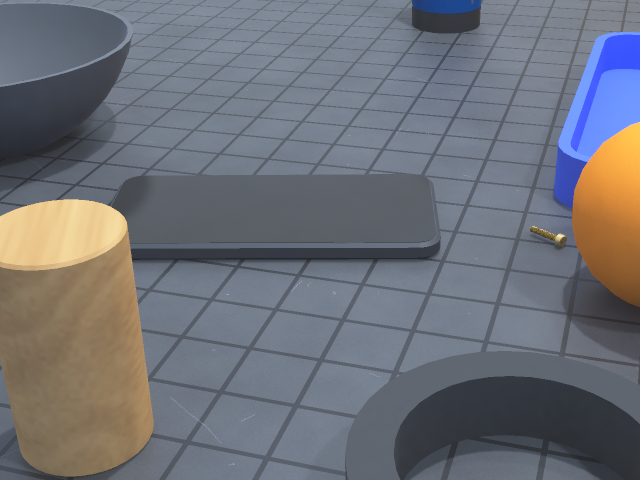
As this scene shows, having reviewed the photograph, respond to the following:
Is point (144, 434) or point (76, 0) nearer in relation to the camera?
point (144, 434)

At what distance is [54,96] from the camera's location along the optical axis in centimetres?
49.8

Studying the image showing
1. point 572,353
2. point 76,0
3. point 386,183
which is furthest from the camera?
point 76,0

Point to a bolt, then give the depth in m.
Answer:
(550, 236), 0.437 m

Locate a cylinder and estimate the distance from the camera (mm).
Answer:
(72, 337), 287 mm

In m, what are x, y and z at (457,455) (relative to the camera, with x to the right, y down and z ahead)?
(0.044, 0.069, 0.316)

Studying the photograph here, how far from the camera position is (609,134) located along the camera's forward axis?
0.54 metres

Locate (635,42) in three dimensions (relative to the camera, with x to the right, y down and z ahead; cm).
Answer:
(20.2, -12.6, 62.7)

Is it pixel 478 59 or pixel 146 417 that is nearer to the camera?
pixel 146 417

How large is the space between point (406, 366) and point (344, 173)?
0.567ft

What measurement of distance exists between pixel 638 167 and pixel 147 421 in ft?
0.64

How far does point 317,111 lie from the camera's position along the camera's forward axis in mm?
591

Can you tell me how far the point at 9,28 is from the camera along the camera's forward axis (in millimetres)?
618

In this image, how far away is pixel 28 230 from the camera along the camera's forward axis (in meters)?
0.29

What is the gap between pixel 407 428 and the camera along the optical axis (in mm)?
299

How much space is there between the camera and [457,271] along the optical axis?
16.49 inches

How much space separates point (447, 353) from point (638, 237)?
0.08 metres

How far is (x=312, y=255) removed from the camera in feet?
1.41

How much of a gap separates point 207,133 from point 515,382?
0.988ft
